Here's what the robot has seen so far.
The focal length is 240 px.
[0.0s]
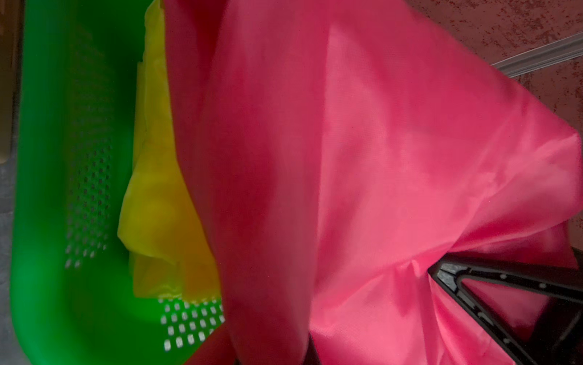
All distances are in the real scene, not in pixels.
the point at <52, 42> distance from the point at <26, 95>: 2.8 centimeters
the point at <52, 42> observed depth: 11.3 centimeters
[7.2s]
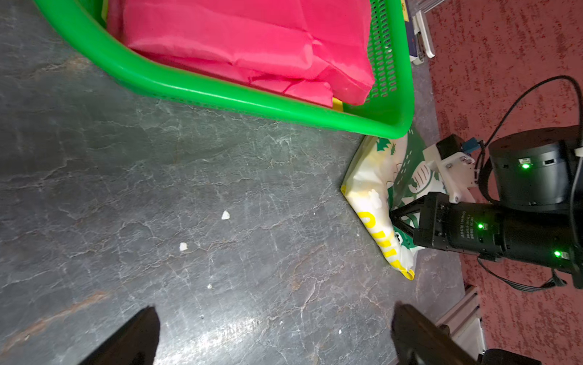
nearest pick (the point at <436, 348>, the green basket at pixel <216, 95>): the point at <436, 348>
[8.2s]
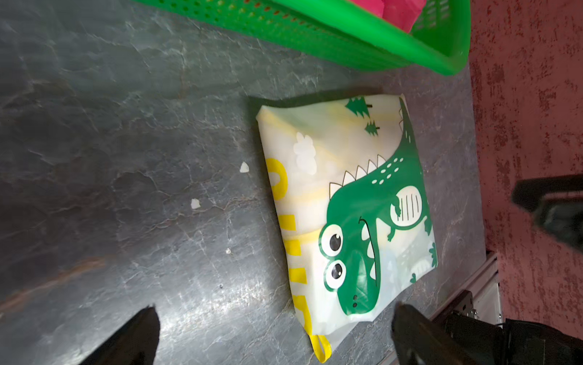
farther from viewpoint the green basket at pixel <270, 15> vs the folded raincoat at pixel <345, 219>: the folded raincoat
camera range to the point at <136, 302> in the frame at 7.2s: 18.8 centimeters
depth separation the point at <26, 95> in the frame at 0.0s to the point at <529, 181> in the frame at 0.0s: 2.3 centimeters
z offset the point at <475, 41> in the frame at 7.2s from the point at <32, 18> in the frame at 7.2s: 47.7 centimeters
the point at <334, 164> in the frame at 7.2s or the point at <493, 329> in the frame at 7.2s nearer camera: the point at <334, 164> in the frame at 7.2s
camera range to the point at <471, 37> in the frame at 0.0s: 52.9 centimeters
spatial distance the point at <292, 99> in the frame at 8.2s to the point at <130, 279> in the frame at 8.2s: 19.2 centimeters
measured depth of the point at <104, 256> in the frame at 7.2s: 17.8 centimeters
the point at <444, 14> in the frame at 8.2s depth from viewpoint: 27.8 centimeters
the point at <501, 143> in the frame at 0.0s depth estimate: 11.0 centimeters
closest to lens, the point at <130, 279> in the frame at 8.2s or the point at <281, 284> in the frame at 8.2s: the point at <130, 279> in the frame at 8.2s
